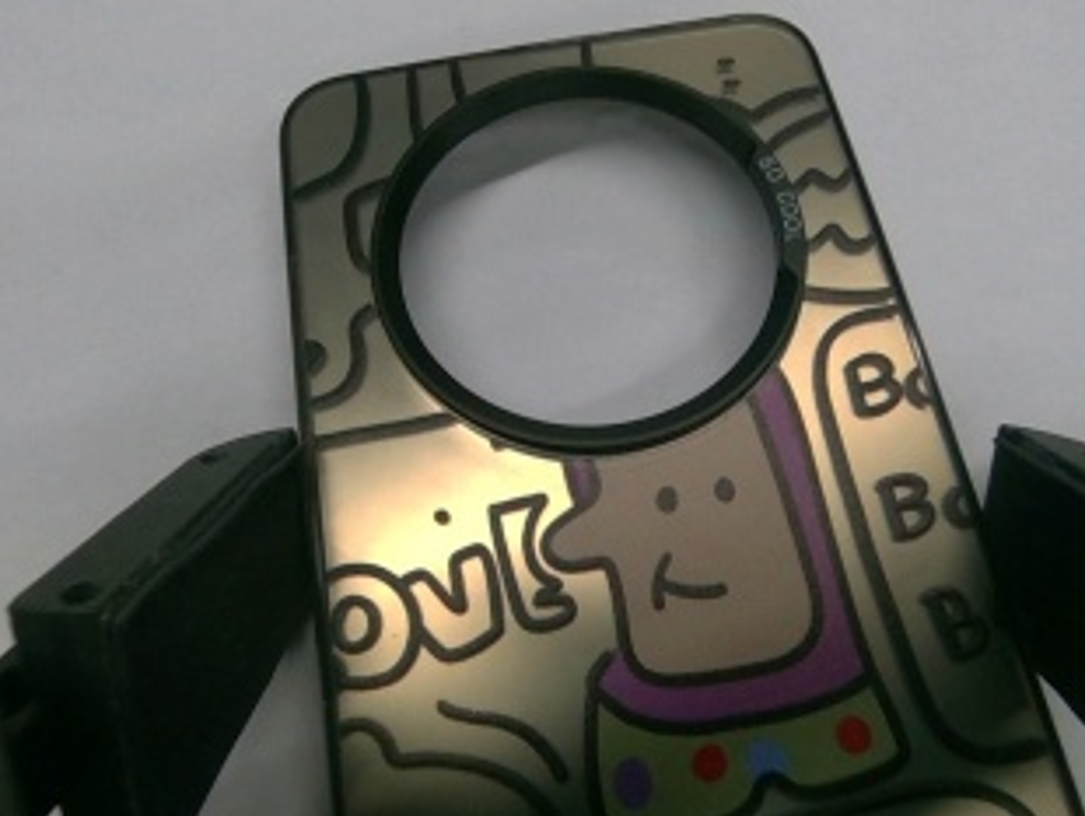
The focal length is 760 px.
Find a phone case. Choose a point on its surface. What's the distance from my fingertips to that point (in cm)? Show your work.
Where the fingertips would meet: pixel (628, 471), depth ≈ 11.4 cm
Phone case: pixel (663, 639), depth ≈ 8.7 cm
Ahead = object depth - fingertip depth = 8.7 - 11.4 = -2.7 cm
Right of the fingertips ≈ 0.2 cm
Down from the fingertips ≈ 1.8 cm
Distance = √(ahead² + right² + down²) = √((-2.7)² + 0.2² + 1.8²) = 3.3 cm
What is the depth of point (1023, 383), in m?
0.106
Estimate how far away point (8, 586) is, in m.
0.100
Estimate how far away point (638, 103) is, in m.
0.113
